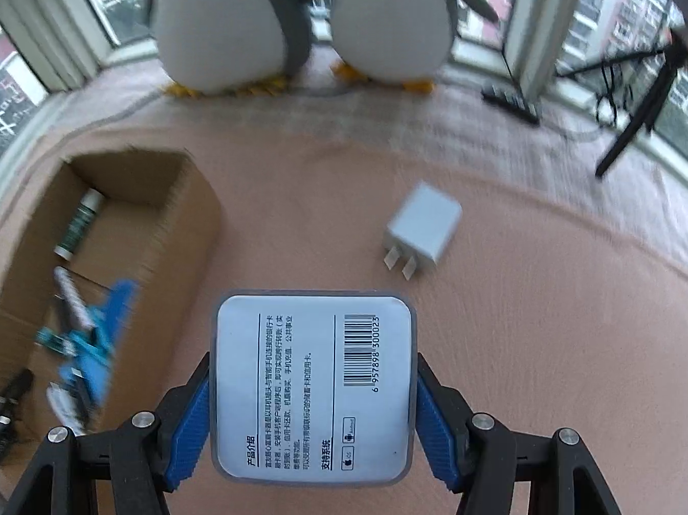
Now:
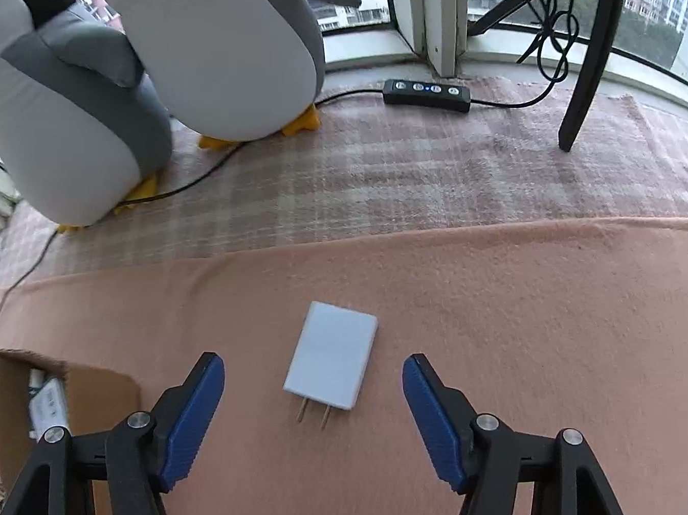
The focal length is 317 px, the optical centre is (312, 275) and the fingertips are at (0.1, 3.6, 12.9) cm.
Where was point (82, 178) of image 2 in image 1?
[232, 48]
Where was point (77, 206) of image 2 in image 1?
[208, 70]
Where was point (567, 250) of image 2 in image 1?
[586, 233]
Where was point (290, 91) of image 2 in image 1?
[426, 54]
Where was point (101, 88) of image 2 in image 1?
out of view
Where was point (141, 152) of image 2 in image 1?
[291, 51]
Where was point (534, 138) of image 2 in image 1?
[578, 162]
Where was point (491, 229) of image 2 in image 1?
[538, 197]
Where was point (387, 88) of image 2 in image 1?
[486, 89]
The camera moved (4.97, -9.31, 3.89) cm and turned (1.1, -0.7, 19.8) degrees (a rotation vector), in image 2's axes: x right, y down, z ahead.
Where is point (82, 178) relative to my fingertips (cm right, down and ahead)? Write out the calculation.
Match in image 1: (232, 48)
Lens distortion: too large to triangulate
Depth by eye ≈ 20.3 cm
Right of the camera ≈ -19.1 cm
Down from the camera ≈ -8.1 cm
From the fingertips = (right, down, depth) - fingertips = (-19.1, -8.1, 20.3) - (0.1, 3.6, 12.9) = (-19.2, -11.7, 7.4) cm
Between the fingers? no
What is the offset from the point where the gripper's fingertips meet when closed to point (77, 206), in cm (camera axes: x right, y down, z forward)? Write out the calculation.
Match in image 1: (208, 70)
Lens distortion: too large to triangulate
Depth by eye ≈ 22.5 cm
Right of the camera ≈ -21.4 cm
Down from the camera ≈ -6.3 cm
From the fingertips = (right, down, depth) - fingertips = (-21.4, -6.3, 22.5) - (0.1, 3.6, 12.9) = (-21.5, -9.9, 9.6) cm
Between the fingers? no
